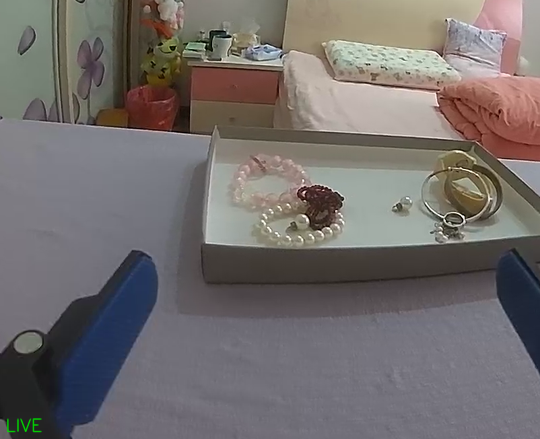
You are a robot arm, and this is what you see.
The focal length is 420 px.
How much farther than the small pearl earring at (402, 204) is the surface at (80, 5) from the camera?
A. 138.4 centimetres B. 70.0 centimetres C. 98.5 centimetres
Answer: C
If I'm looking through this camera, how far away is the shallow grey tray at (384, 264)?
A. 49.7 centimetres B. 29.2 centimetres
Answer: B
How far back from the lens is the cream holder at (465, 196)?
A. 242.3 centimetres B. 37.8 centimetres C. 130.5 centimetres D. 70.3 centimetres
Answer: B
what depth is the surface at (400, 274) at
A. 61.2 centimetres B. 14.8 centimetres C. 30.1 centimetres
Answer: C
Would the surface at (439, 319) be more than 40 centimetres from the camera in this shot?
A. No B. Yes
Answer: A
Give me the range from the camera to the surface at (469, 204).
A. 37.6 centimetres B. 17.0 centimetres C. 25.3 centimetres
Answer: A
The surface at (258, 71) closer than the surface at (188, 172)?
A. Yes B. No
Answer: B
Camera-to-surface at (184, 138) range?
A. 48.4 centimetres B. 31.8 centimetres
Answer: A
